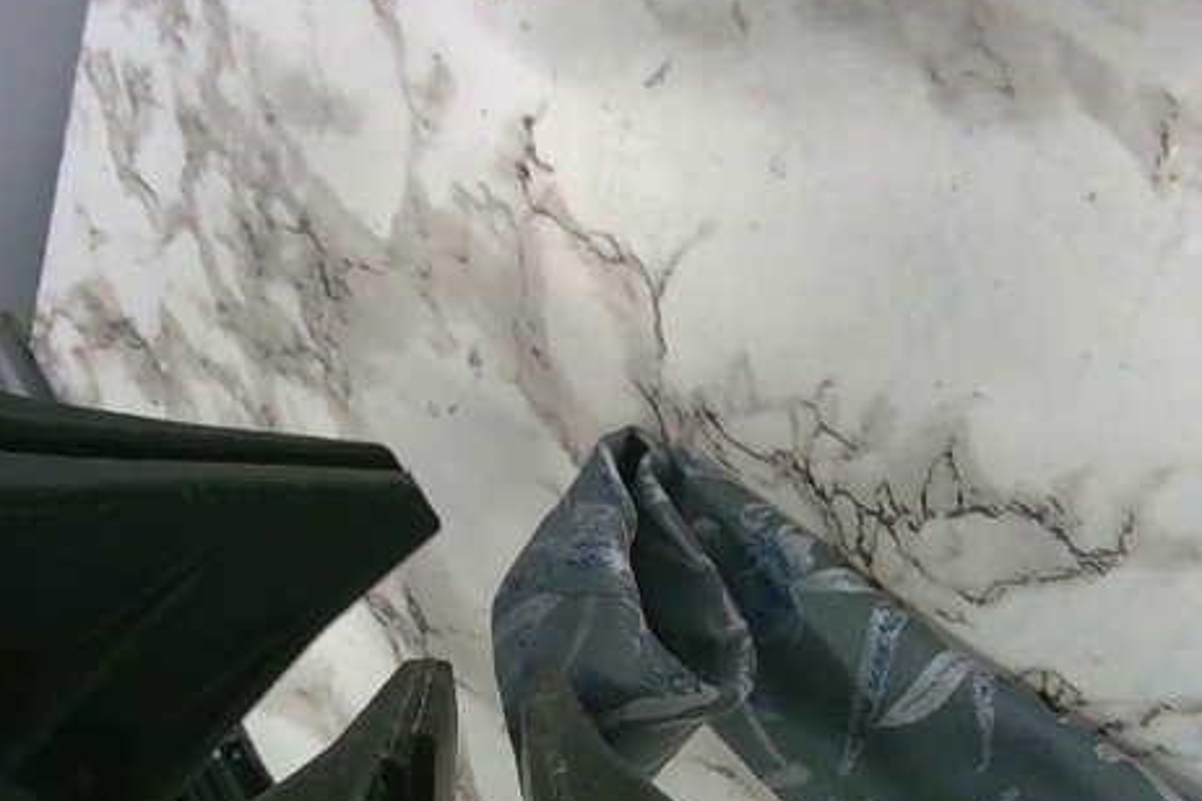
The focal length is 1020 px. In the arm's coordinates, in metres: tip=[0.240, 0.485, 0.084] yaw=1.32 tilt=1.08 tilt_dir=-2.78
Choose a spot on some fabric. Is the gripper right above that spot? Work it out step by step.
Fabric: at (685, 609)
Going straight down, the gripper lands at: (748, 637)
Offset right in the image ≈ 0.008 m (measured in the arm's xy plane; from this camera angle, the point appears left of the landing spot)
Offset up in the image ≈ 0.008 m
Image right, in the arm's axes = (cos(yaw), sin(yaw)) = (cos(1.32), sin(1.32)) = (0.248, 0.969)
Image up, in the arm's axes = (-sin(yaw), cos(yaw)) = (-0.969, 0.248)
Move = offset right * image right + offset up * image up = 0.008 * (0.248, 0.969) + 0.008 * (-0.969, 0.248) = (-0.006, 0.010) m
New position = tip + move = (0.240, 0.485) + (-0.006, 0.010) = (0.234, 0.495) m
Length of the move = sqrt((-0.006)^2 + 0.010^2) = 0.012 m
Lined up (within 0.02 m)? 0.012 < 0.02, so yes
